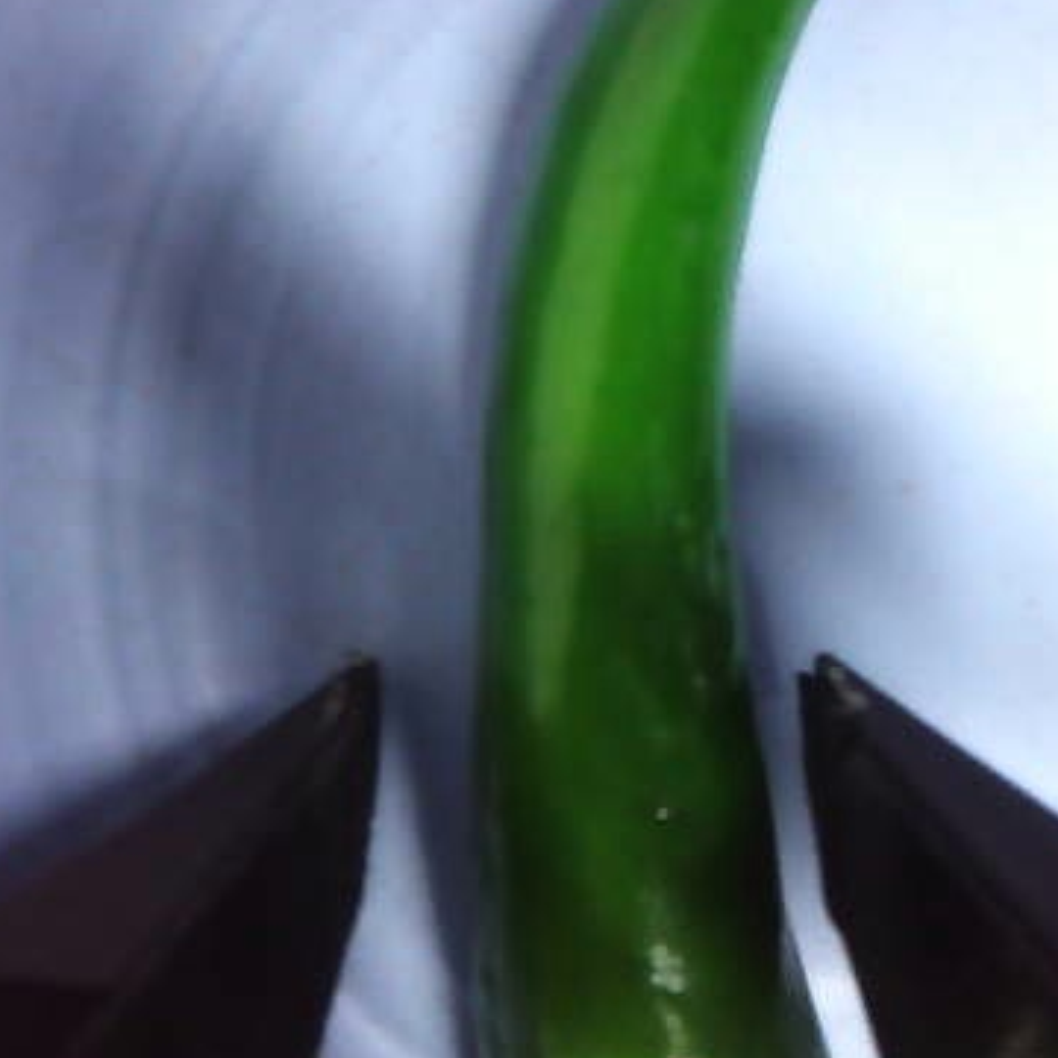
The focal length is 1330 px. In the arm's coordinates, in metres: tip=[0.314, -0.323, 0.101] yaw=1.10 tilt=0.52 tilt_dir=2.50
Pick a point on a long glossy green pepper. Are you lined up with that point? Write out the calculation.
Long glossy green pepper: at (648, 1012)
Going straight down, the gripper lands at: (594, 703)
Offset right in the picture ≈ 0.003 m
Offset up in the picture ≈ -0.023 m
Picture right, in the arm's axes = (cos(yaw), sin(yaw)) = (cos(1.10), sin(1.10)) = (0.454, 0.891)
Picture up, in the arm's axes = (-sin(yaw), cos(yaw)) = (-0.891, 0.454)
Move = offset right × picture right + offset up × picture up = 0.003 × (0.454, 0.891) + (-0.023) × (-0.891, 0.454) = (0.022, -0.008) m
Goal = tip + move = (0.314, -0.323) + (0.022, -0.008) = (0.336, -0.331) m
Distance to move = √(0.022² + (-0.008)²) = 0.023 m
Lined up (within 0.02 m)? 0.023 ≥ 0.02, so no
